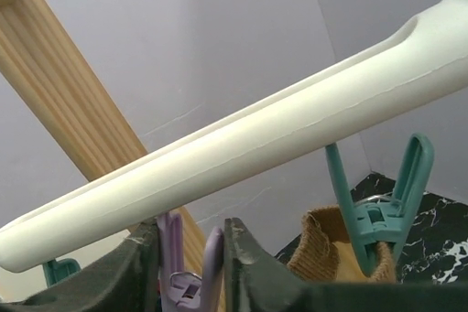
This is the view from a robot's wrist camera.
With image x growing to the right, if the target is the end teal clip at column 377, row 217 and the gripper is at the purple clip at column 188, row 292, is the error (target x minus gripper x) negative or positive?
positive
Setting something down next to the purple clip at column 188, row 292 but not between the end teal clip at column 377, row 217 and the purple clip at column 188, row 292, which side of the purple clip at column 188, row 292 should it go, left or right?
left
